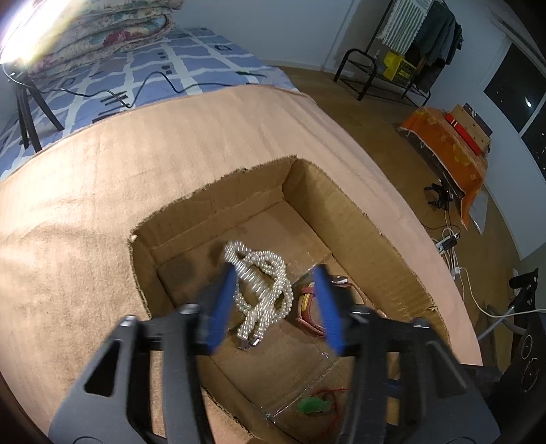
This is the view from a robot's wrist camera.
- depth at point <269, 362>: 5.6 in
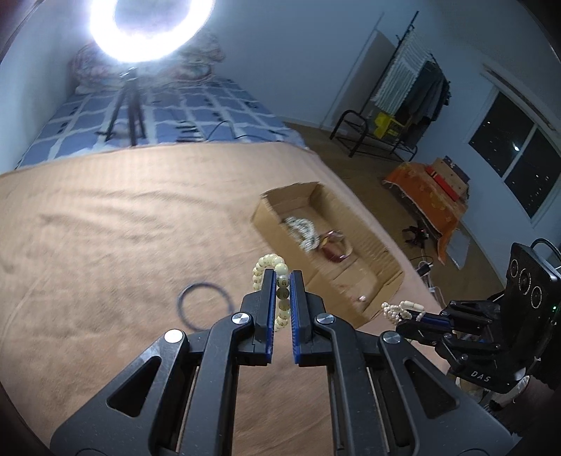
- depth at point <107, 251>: 9.2 in
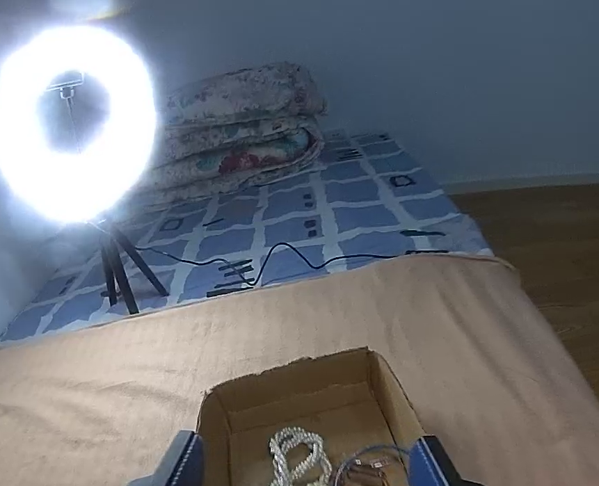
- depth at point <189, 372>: 19.9 in
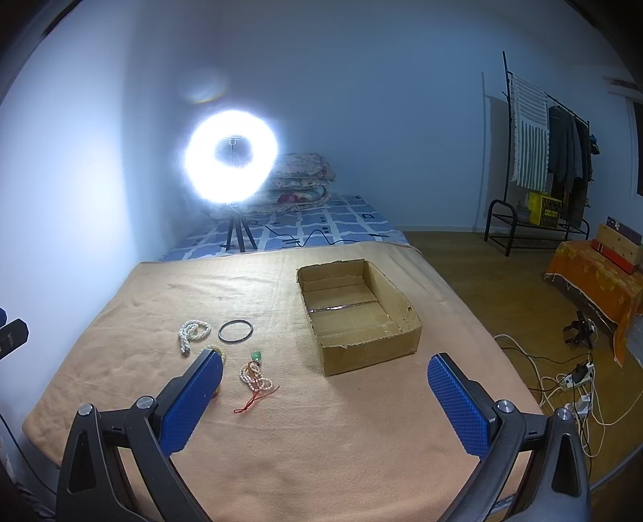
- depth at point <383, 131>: 61.8 in
